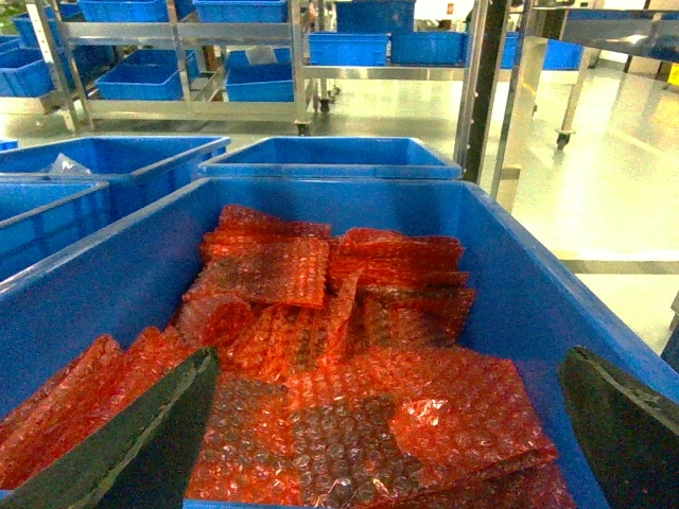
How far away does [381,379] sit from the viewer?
27.3 cm

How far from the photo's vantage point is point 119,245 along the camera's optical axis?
0.341 m

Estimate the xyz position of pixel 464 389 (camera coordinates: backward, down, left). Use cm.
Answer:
(-25.6, 7.6, -7.1)

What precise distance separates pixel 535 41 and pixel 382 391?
0.665 metres

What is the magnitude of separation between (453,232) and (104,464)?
513 millimetres

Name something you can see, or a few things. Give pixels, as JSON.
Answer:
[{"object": "floor", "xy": [615, 179]}]

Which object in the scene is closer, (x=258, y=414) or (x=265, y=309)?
(x=258, y=414)

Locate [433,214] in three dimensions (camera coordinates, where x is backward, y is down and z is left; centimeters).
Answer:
(-54.5, -6.3, -11.2)

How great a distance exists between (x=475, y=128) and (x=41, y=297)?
0.717 m

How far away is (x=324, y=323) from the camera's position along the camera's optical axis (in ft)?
1.252

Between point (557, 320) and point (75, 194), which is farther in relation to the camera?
point (75, 194)

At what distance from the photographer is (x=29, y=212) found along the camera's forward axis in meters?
0.411

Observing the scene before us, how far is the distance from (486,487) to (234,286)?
28.4 cm

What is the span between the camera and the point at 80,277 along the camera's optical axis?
0.293 meters

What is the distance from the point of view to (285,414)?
10.37 inches

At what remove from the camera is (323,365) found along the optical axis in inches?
11.91

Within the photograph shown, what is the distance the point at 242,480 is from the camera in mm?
214

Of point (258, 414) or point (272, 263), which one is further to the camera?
point (272, 263)
